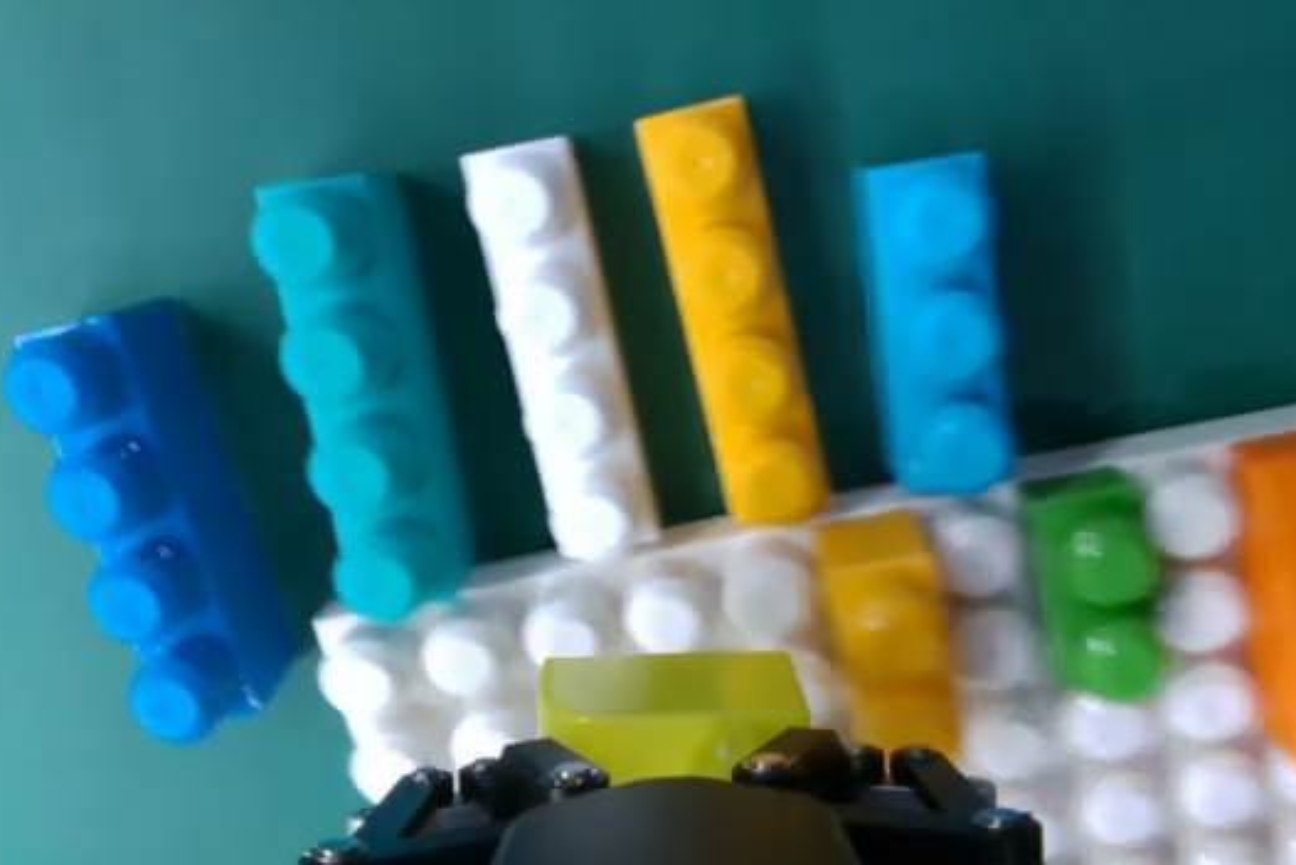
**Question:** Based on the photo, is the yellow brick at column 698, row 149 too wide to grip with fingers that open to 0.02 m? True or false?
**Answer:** true

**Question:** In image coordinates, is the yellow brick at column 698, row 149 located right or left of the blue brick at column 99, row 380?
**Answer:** right

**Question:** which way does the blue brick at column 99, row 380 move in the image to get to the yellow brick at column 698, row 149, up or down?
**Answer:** up

